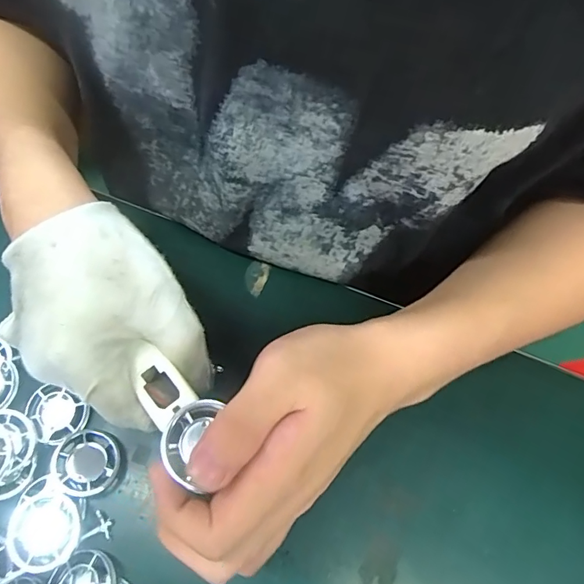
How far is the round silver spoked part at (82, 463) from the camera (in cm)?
27.7
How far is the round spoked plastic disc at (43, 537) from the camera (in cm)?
25.6
